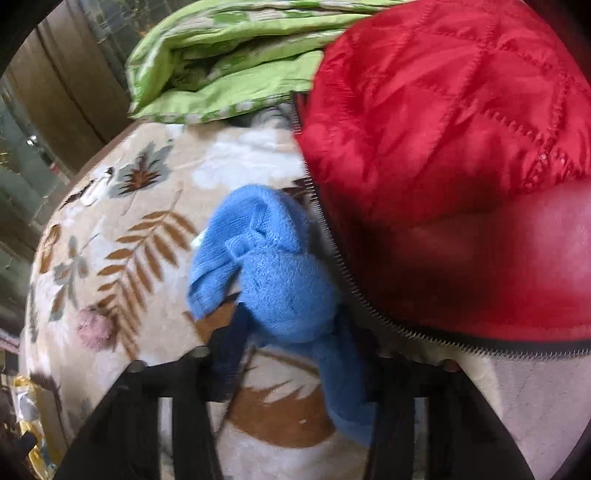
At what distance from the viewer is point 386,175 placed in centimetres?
9.2

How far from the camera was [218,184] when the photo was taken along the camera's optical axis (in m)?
0.21

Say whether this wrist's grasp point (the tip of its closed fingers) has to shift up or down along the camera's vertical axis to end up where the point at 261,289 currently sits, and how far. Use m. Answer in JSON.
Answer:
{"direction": "up", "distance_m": 0.019}

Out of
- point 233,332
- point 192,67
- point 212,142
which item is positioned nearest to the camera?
point 233,332

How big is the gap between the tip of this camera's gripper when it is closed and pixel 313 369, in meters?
0.04

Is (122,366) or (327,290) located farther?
(122,366)

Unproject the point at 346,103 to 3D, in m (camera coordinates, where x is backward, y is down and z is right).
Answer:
(-0.105, -0.082, 0.029)

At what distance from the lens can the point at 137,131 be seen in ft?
1.16

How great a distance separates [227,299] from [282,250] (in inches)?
2.99

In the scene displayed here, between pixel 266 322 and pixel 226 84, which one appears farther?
pixel 226 84

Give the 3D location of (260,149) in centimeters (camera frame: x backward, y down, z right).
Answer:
(-20.3, -9.7, -3.2)

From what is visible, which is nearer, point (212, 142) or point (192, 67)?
point (192, 67)

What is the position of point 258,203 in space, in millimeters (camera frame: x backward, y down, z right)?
(-121, -26, -19)

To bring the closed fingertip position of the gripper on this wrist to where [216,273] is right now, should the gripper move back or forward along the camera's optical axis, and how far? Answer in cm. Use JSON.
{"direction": "forward", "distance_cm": 2.2}

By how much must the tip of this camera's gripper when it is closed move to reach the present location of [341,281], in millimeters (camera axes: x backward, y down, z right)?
(-16, -16, 30)

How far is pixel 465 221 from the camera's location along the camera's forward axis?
64 mm

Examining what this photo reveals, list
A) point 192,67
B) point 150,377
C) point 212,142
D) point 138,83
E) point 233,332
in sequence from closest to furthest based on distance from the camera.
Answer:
1. point 150,377
2. point 233,332
3. point 138,83
4. point 192,67
5. point 212,142

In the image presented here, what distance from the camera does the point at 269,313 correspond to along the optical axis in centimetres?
9.8

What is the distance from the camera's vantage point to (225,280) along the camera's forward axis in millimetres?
155

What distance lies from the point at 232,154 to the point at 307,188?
3.71 inches

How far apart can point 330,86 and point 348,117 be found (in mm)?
29

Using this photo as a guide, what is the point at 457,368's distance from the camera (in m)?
0.06

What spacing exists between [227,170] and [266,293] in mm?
156

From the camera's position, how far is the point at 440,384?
60 millimetres

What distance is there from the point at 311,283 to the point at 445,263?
5.8 cm

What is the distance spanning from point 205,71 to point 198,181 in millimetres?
129

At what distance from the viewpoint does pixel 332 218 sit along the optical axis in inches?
4.83
